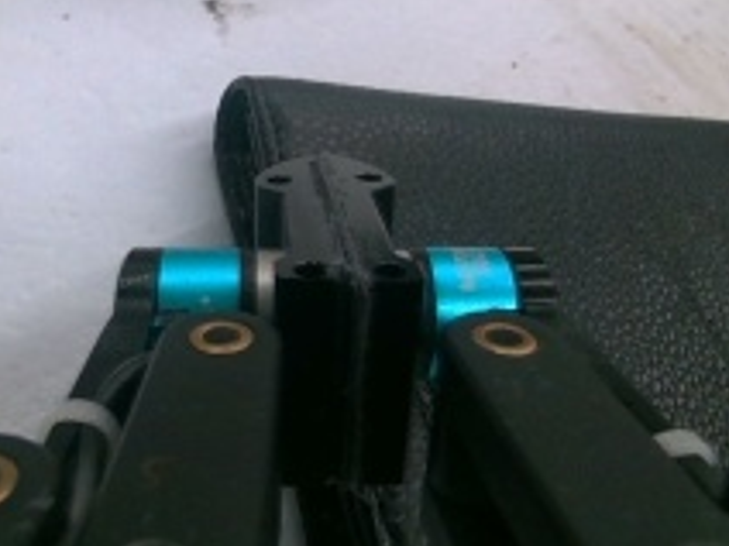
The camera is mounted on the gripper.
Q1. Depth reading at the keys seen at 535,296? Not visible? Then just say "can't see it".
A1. can't see it

Q2. Depth check: which is nearer the camera, the wallet seen at 637,231 or the point at 424,176? Not visible? Then just say "can't see it".
A2. The point at 424,176

Q3. Okay, the point at 197,70 versus the point at 472,417: which one's closer to the camera?
A3. The point at 472,417

